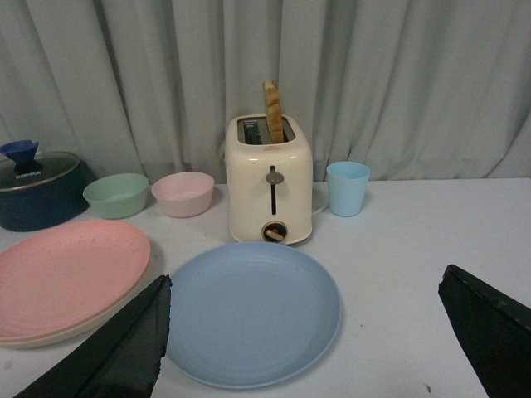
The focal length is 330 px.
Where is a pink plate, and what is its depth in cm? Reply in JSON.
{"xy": [67, 278], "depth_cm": 47.1}
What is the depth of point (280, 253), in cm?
48.7
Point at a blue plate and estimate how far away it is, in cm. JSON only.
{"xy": [255, 313], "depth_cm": 41.1}
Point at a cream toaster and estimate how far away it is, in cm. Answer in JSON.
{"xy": [270, 176], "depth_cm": 44.7}
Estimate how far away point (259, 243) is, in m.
0.496
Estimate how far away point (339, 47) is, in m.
0.575
